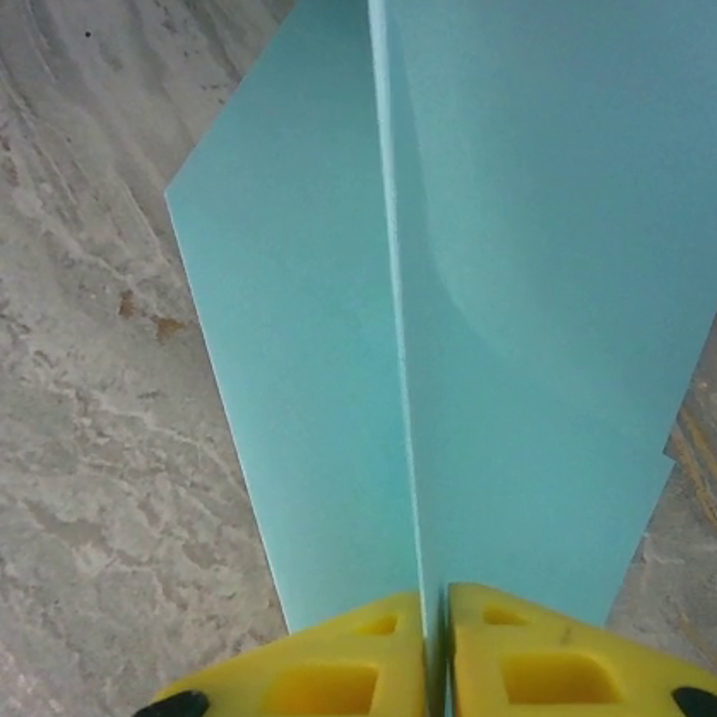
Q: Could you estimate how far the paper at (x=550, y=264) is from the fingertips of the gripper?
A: About 6.5 cm.
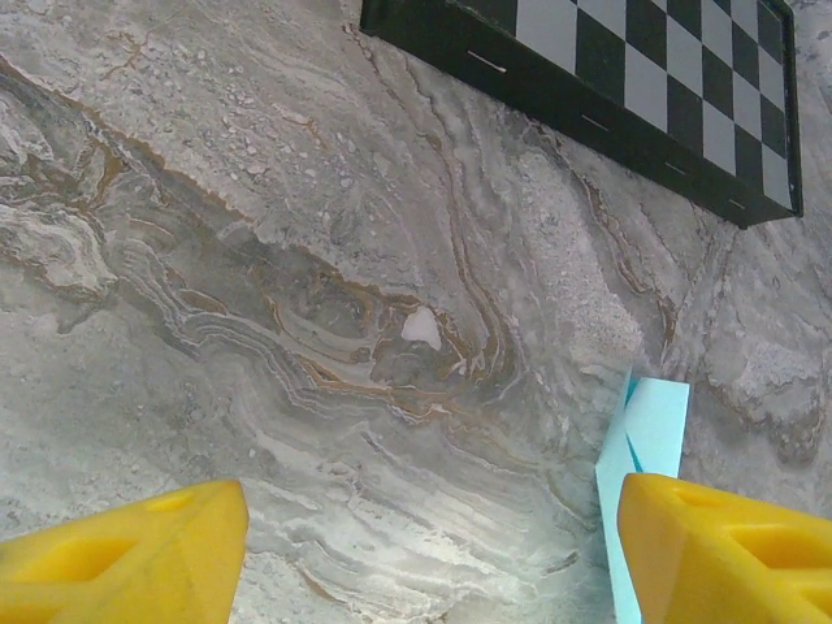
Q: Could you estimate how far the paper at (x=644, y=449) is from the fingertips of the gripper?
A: About 22.4 cm.
